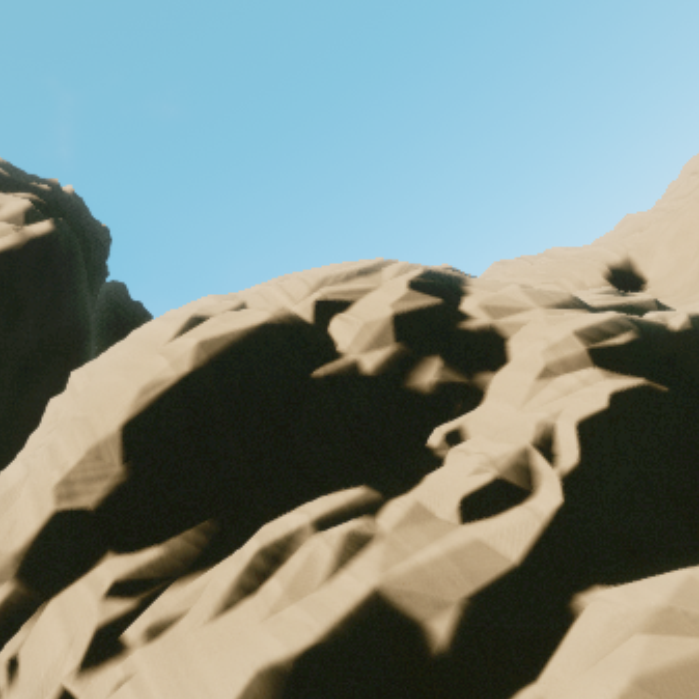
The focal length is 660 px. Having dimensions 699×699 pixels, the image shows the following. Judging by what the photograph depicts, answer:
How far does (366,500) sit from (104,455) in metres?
4.83

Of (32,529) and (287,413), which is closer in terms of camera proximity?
(32,529)

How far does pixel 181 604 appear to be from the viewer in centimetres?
1074

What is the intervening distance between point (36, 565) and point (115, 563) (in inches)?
61.2

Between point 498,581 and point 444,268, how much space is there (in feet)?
32.2

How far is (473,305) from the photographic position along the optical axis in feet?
56.5

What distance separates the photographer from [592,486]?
13348mm

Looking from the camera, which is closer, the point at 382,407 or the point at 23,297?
the point at 382,407

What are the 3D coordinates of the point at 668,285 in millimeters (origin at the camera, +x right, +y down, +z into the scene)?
(14088, -3232, 33091)

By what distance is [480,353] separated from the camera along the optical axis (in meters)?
16.4

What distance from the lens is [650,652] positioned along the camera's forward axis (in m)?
10.9

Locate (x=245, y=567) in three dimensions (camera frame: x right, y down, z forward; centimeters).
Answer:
(-173, 339, 1105)

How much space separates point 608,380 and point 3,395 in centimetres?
2352

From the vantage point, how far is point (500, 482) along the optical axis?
42.5 feet

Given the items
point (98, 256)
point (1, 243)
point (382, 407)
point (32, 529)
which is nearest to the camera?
point (32, 529)

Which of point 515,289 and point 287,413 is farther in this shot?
point 515,289

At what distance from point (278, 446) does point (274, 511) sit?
53.8 inches

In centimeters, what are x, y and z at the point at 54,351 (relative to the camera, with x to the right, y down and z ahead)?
(-1406, 14, 3008)

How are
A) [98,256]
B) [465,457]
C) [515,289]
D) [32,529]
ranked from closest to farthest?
[32,529]
[465,457]
[515,289]
[98,256]

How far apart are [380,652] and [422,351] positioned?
23.7ft

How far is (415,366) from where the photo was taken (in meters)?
15.8

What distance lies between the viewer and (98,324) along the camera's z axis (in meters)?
53.8

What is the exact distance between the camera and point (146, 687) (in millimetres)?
9706
